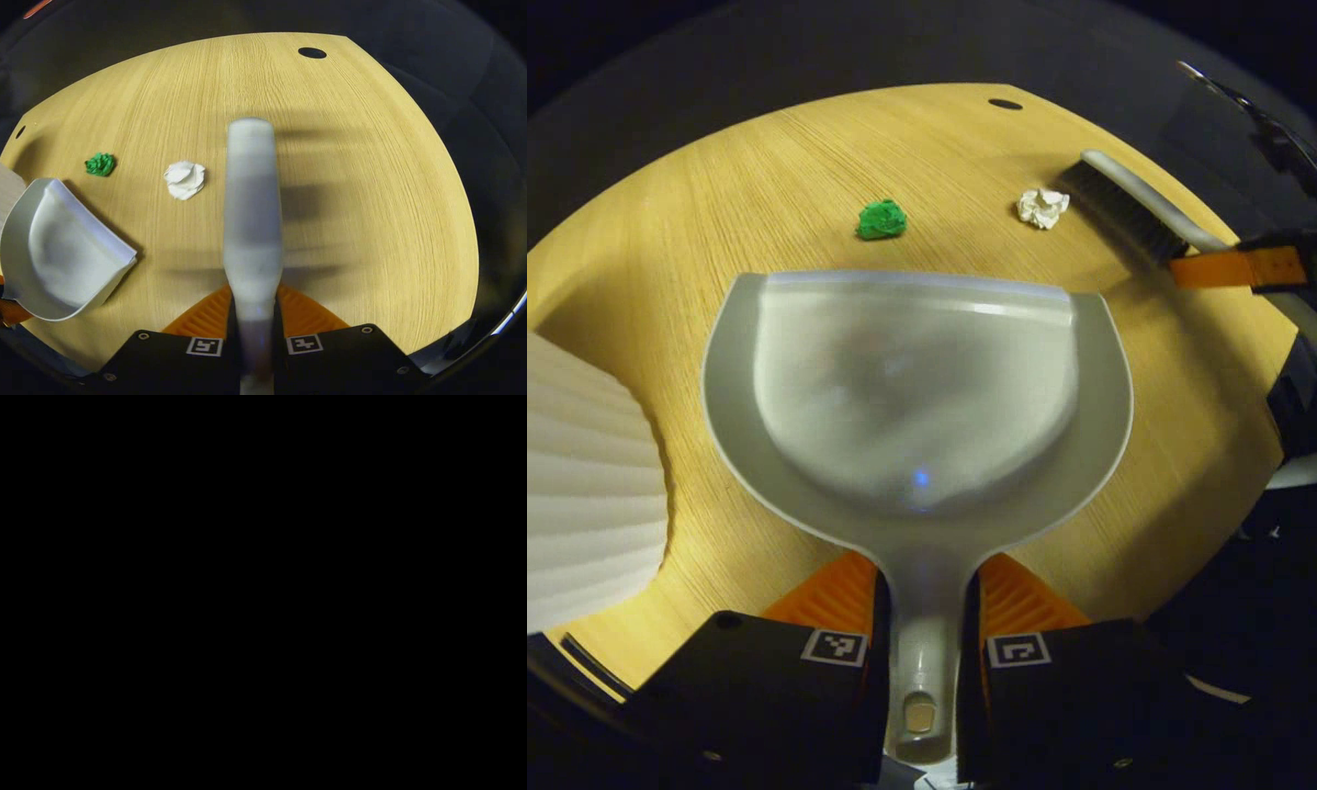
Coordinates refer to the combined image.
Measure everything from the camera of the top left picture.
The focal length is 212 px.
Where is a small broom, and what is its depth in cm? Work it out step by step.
Location: (253, 211)
Opposite edges: (223, 248), (281, 248)
Size in pixels = 281 - 223 = 58 px
Actual size ~ 3.3 cm
Distance from the camera = focal length * actual size / size in pixels = 212 * 3.3 / 58 = 12.1 cm
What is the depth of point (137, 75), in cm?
31.2
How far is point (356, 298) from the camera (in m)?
0.145
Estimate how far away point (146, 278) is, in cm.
16.9
